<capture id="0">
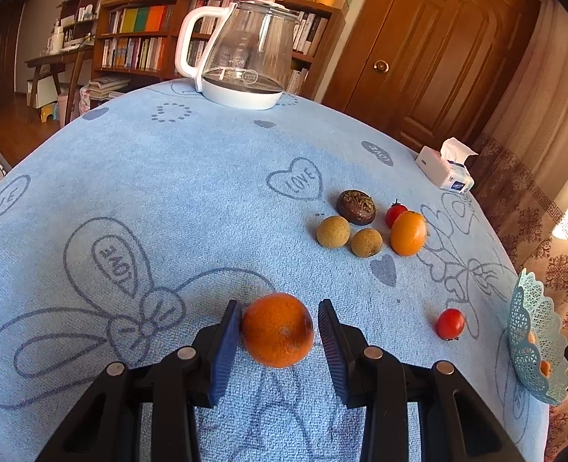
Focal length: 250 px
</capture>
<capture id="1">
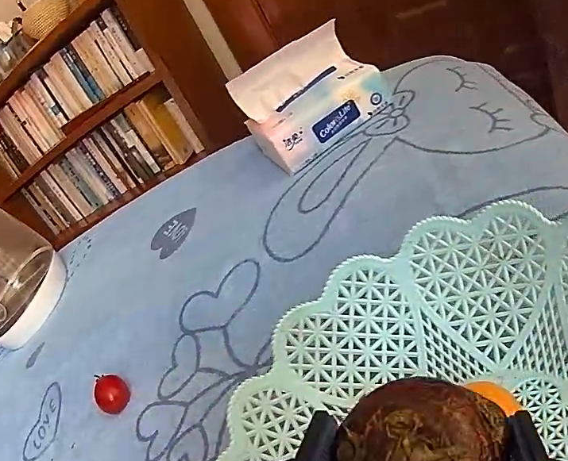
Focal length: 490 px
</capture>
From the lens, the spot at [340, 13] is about 117 centimetres away.
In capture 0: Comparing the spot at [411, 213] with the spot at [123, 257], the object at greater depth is the spot at [411, 213].
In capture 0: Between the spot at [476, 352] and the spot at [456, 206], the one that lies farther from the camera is the spot at [456, 206].
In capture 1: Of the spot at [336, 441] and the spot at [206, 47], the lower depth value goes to the spot at [336, 441].
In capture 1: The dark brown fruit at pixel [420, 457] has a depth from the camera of 9 centimetres.
